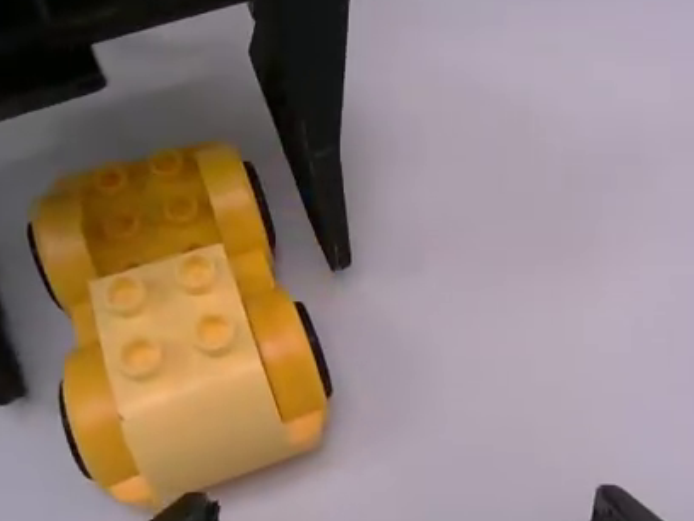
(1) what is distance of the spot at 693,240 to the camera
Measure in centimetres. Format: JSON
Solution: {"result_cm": 20.8}
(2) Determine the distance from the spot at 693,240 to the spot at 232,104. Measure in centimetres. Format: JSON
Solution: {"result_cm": 16.2}
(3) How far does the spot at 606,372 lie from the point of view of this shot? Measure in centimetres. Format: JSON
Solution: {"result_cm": 18.6}
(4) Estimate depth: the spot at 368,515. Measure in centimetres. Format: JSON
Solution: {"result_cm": 16.8}
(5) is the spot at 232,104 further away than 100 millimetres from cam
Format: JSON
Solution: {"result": true}
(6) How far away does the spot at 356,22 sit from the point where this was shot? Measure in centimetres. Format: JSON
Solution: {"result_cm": 25.8}
